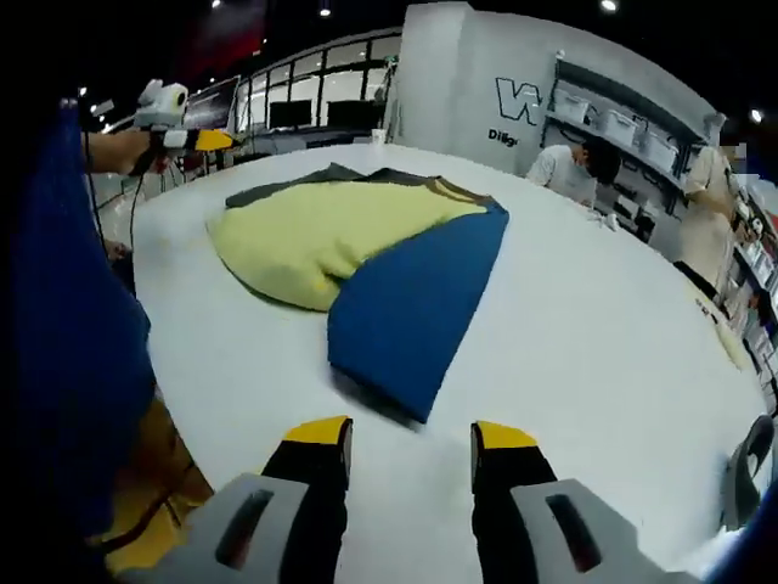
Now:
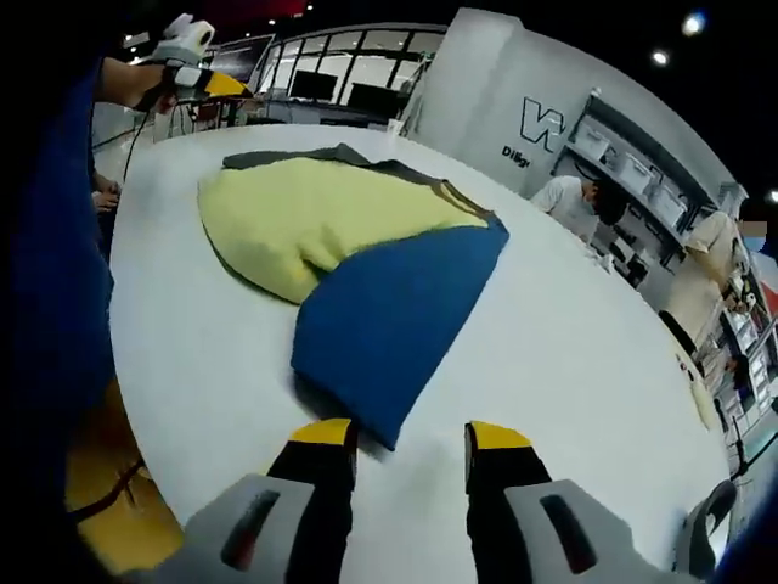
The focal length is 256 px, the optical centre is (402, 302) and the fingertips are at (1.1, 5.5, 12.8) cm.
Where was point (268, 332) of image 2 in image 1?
[302, 340]
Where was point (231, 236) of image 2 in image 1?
[252, 265]
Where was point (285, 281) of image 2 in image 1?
[310, 294]
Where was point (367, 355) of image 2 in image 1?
[394, 339]
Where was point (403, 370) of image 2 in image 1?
[427, 348]
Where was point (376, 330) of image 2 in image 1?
[397, 316]
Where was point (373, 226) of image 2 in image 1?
[379, 232]
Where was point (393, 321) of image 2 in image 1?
[411, 307]
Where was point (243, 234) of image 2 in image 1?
[263, 261]
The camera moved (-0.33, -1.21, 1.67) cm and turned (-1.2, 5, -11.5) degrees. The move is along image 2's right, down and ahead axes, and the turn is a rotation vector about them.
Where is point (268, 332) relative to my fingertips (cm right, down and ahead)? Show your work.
In image 1: (302, 340)
Lens distortion: too large to triangulate
Estimated depth ≈ 14.7 cm
Right of the camera ≈ -8.6 cm
Down from the camera ≈ 1.9 cm
Offset = (right, down, depth) - fingertips = (-8.6, 1.9, 14.7) - (1.1, 5.5, 12.8) = (-9.7, -3.6, 1.9) cm
Between the fingers? no
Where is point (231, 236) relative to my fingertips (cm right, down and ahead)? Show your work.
In image 1: (252, 265)
Lens distortion: too large to triangulate
Estimated depth ≈ 18.8 cm
Right of the camera ≈ -15.5 cm
Down from the camera ≈ -6.0 cm
Offset = (right, down, depth) - fingertips = (-15.5, -6.0, 18.8) - (1.1, 5.5, 12.8) = (-16.6, -11.5, 6.0) cm
Between the fingers? no
